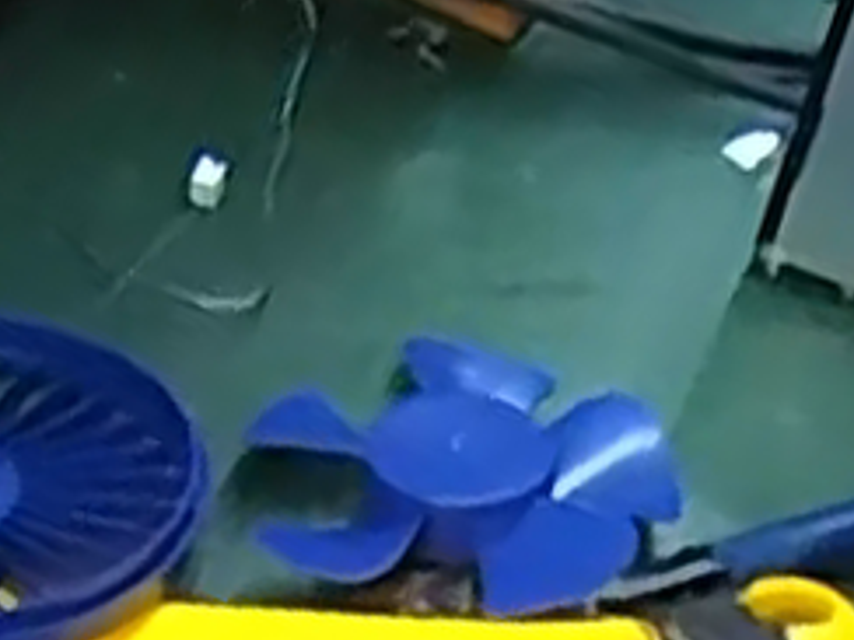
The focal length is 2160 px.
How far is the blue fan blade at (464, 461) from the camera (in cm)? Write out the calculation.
Edge pixels: (246, 433), (681, 514)
Physical size ≈ 7.5 cm
Apparent size = √((681 - 246)² + (514 - 433)²) = 442 px
Distance = focal length × physical size / apparent size = 2160 × 7.5 / 442 = 36.7 cm
